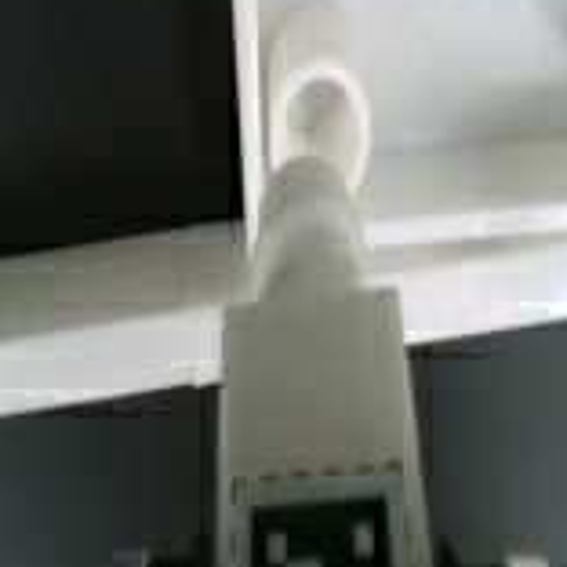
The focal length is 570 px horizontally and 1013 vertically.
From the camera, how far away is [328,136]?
0.20 m

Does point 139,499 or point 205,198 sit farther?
point 139,499

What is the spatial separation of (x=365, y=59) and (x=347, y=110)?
1.8cm

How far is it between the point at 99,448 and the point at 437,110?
176mm

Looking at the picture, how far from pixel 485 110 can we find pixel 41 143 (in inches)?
6.55

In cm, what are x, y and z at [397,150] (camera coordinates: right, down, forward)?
(4.4, -2.9, 22.2)

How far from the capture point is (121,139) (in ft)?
0.71

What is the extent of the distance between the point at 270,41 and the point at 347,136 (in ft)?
0.11

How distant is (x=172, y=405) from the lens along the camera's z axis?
0.873ft

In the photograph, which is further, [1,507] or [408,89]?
[1,507]

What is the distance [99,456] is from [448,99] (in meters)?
0.18

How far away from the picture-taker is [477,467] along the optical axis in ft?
0.94

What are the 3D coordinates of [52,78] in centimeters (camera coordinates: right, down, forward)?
(-8.2, -4.1, 20.8)

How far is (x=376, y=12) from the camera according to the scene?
202mm

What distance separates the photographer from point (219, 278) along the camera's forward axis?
0.710ft

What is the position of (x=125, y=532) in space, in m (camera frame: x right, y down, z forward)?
(-0.081, 0.072, 0.296)

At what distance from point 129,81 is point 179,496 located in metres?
0.13

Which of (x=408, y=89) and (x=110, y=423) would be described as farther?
(x=110, y=423)

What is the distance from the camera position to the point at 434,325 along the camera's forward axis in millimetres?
214

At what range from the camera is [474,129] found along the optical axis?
0.718ft

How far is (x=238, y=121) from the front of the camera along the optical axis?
0.22m
